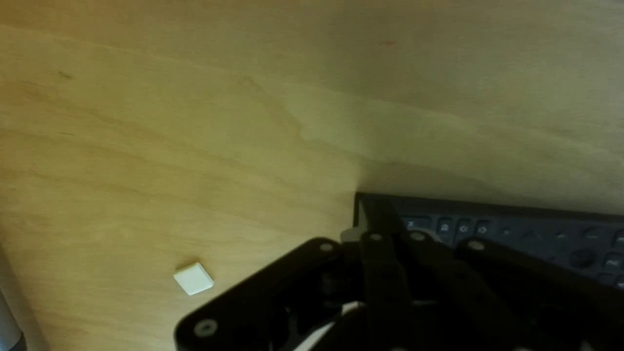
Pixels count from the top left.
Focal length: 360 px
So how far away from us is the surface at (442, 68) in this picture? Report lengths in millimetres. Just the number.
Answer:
168
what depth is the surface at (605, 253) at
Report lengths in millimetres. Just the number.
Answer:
176
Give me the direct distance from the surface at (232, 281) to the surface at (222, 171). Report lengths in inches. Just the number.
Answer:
3.1
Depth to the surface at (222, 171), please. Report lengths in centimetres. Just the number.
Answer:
19.8
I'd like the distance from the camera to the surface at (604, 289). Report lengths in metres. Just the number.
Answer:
0.098
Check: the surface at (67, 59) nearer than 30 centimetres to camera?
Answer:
yep
